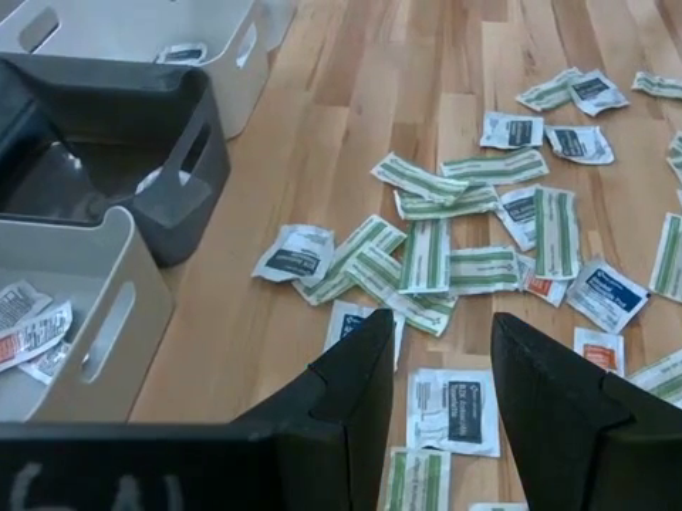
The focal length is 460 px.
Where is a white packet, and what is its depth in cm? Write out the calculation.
Location: (452, 409)
Edges: (452, 452), (455, 371)
Span in pixels = sqrt((455 - 452)**2 + (452 - 371)**2) = 81 px
Real span ~ 4.8 cm
Depth = focal length * real span / span in pixels = 460 * 4.8 / 81 = 27.3 cm
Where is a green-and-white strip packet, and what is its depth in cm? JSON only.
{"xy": [677, 281], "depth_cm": 33.6}
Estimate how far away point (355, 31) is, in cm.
52.5
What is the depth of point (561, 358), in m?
0.080
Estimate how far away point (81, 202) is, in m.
0.374
